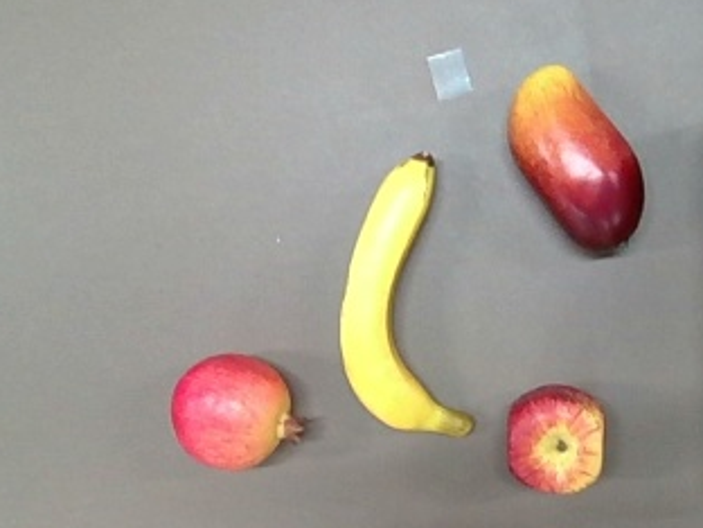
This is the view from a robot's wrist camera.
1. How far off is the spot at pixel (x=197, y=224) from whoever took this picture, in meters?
Estimated at 0.622 m.
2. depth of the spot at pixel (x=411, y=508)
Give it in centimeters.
Somewhere near 60.5 cm.
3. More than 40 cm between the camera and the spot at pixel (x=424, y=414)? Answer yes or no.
Yes.
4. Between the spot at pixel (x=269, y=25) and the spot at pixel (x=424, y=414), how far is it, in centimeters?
That's roughly 28.1 cm.
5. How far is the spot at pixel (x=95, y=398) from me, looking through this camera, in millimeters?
Depth: 641 mm.
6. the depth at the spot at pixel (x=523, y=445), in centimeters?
Maybe 52.7 cm.
